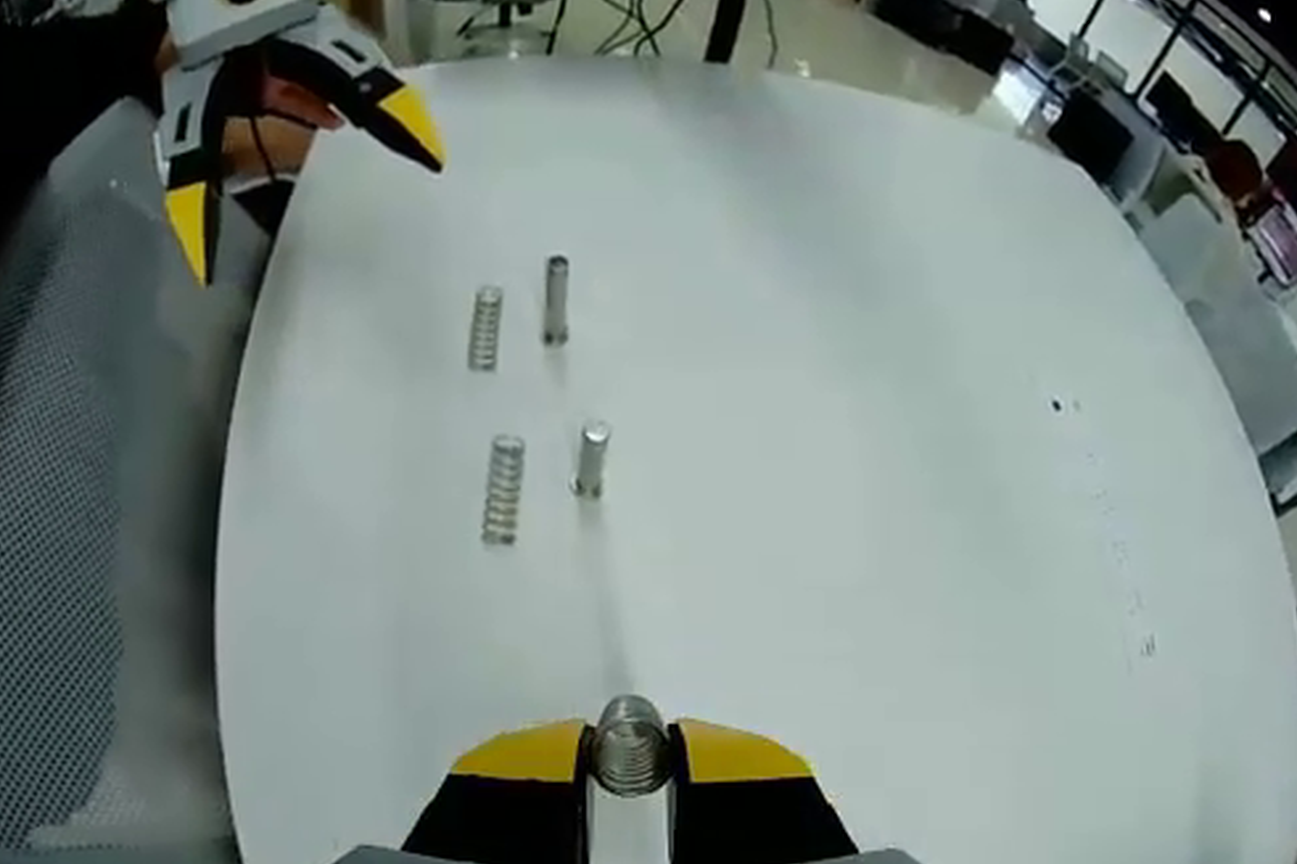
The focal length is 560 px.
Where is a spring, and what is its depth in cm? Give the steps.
Pixel: (503, 484)
Edges: (497, 544), (509, 436)
Span in pixels = √((509 - 497)² + (544 - 436)²) = 109 px
Actual span ≈ 5.5 cm
Distance from the camera = focal length × actual span / span in pixels = 560 × 5.5 / 109 = 28.3 cm
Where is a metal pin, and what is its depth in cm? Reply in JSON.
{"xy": [593, 450], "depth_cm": 23.0}
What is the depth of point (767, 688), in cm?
24.1
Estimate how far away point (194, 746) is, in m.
0.199
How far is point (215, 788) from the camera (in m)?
0.197
